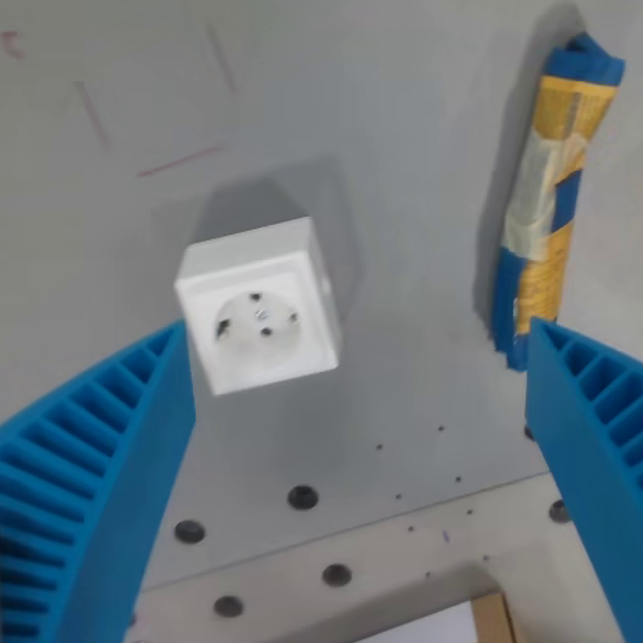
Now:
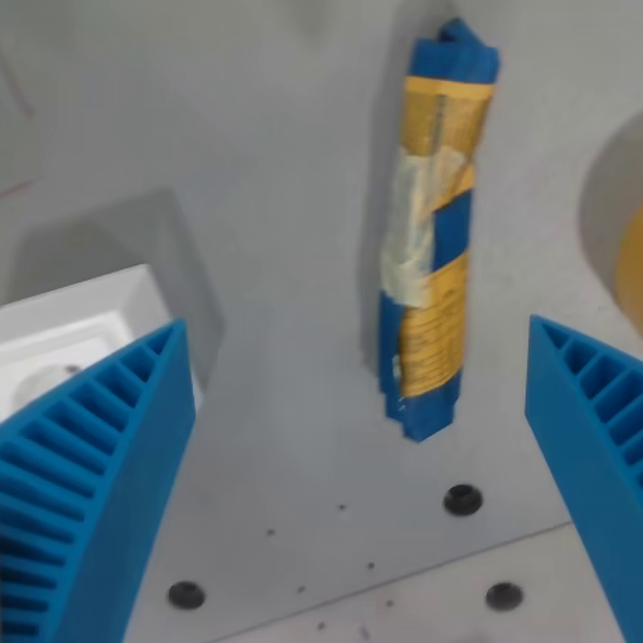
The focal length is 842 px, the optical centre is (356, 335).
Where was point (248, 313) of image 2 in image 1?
[385, 261]
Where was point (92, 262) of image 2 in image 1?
[266, 212]
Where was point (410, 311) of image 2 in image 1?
[530, 263]
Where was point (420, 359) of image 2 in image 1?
[532, 304]
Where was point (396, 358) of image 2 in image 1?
[515, 301]
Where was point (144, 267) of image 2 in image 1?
[309, 219]
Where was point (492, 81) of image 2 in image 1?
[617, 84]
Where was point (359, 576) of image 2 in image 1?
[448, 488]
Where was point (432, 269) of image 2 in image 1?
[551, 230]
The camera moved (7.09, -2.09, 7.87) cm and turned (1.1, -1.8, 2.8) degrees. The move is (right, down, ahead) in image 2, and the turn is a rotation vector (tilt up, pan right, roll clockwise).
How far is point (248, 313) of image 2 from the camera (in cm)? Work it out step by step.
Match in image 1: (385, 261)
Lens distortion: small
With the camera's turn undone = (385, 261) rotated by (-1.1, 1.8, -2.8) degrees = (408, 275)
Parallax in x = 408 − 248 = 160 px
Pixels from centre = 408 − 356 = 52 px
Depth = (focal length × move right − pixels from centre × move ahead) ÷ parallax = (842 × 7.09 − 52 × 7.87) ÷ 160 = (5969.78 − 409.24) ÷ 160 = 5560.54 ÷ 160 = 34.8 cm
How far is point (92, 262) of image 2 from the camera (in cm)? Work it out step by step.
Match in image 1: (266, 212)
Lens distortion: small
With the camera's turn undone = (266, 212) rotated by (-1.1, 1.8, -2.8) degrees = (287, 233)
Parallax in x = 287 − 92 = 195 px
Pixels from centre = 287 − 356 = -69 px
Depth = (focal length × move right − pixels from centre × move ahead) ÷ parallax = (842 × 7.09 − (-69) × 7.87) ÷ 195 = (5969.78 − (-543.03)) ÷ 195 = 6512.81 ÷ 195 = 33.4 cm
